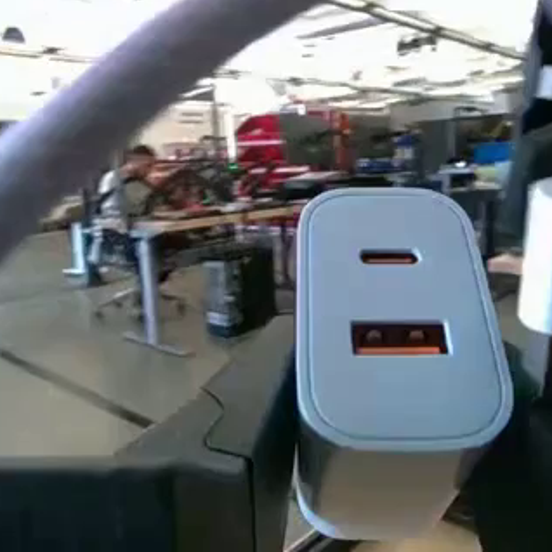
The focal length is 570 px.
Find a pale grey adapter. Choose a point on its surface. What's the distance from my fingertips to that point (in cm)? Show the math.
Where the fingertips would meet: pixel (376, 342), depth ≈ 11.0 cm
Pale grey adapter: pixel (403, 372), depth ≈ 7.1 cm
Ahead = object depth - fingertip depth = 7.1 - 11.0 = -3.9 cm
Right of the fingertips ≈ 0.0 cm
Down from the fingertips ≈ -0.3 cm
Total distance = √(ahead² + right² + down²) = √((-3.9)² + 0.0² + (-0.3)²) = 3.9 cm
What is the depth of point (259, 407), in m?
0.070
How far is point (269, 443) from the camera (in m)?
0.069
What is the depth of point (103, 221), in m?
3.573
